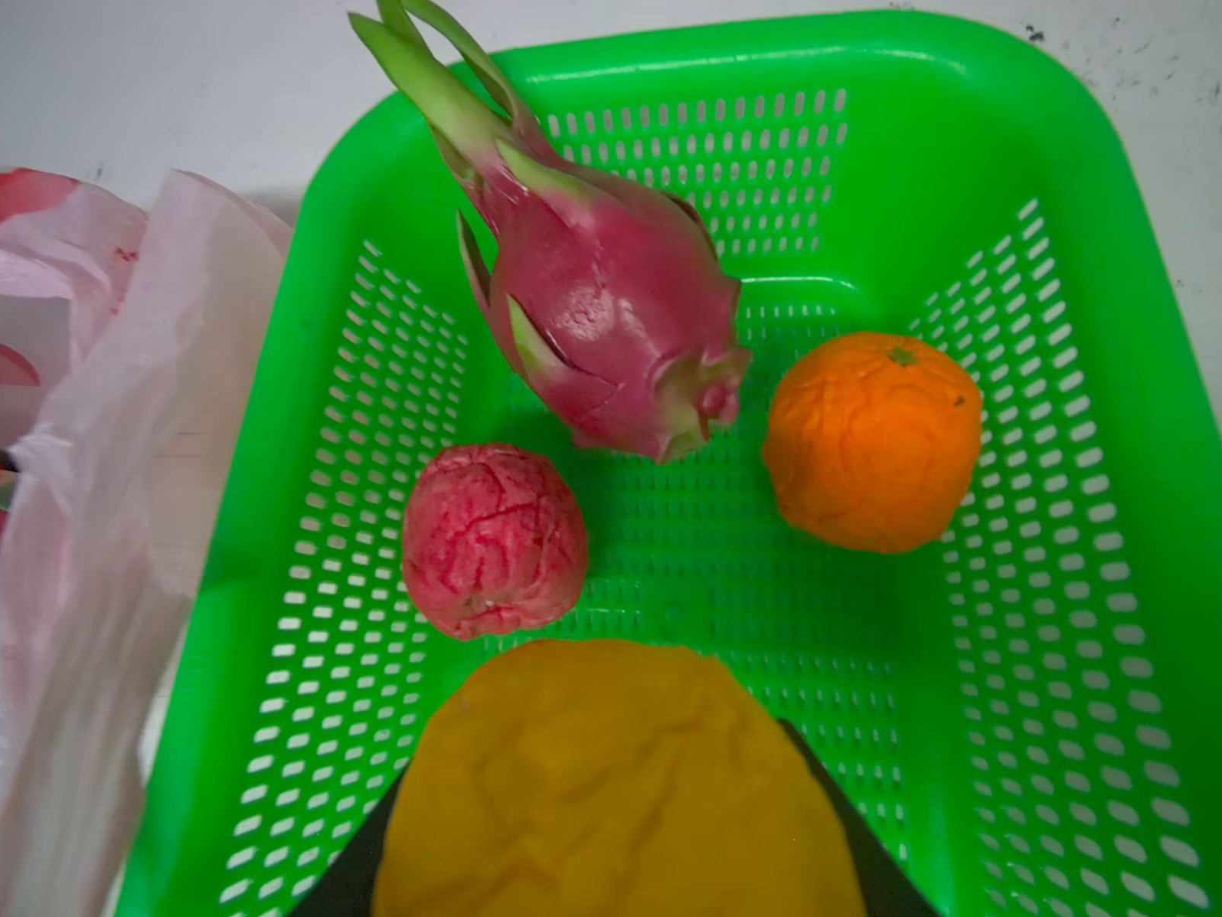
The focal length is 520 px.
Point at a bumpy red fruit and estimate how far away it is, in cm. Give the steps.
Pixel: (495, 542)
Edge pixels: (477, 445), (507, 633)
Span in the image = sqrt((507 - 477)**2 + (633 - 445)**2) = 190 px
Actual span ~ 6.8 cm
Distance from the camera = focal length * actual span / span in the image = 520 * 6.8 / 190 = 18.6 cm
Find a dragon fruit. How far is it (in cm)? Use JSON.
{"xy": [598, 317], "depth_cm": 17.1}
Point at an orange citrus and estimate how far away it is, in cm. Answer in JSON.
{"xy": [873, 443], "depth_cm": 16.3}
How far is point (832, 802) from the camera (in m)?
0.065
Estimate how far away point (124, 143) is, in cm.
37.0
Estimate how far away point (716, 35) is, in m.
0.185
